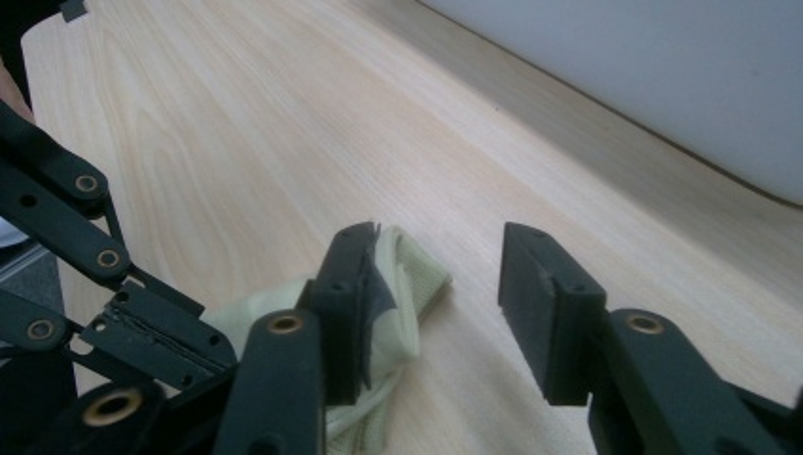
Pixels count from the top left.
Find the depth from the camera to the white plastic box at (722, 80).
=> 12.2 cm
